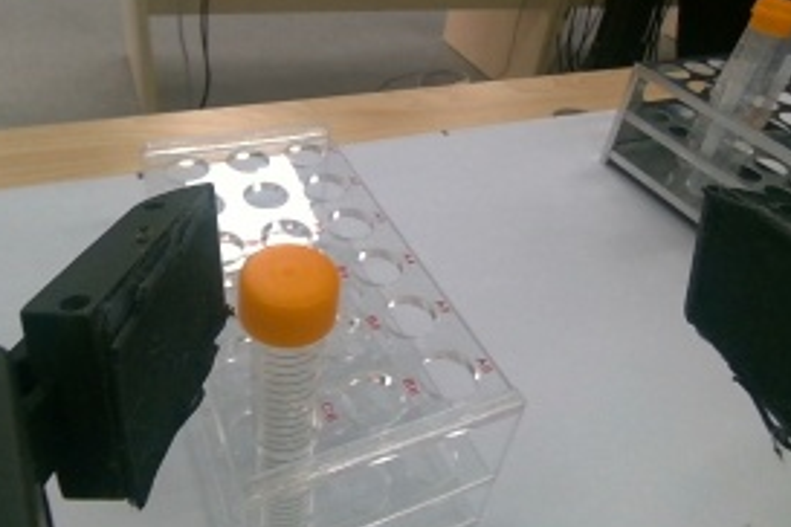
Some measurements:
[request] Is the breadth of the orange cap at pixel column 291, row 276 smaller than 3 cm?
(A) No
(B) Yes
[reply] (B) Yes
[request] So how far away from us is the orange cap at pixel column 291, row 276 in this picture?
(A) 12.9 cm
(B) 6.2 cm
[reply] (A) 12.9 cm
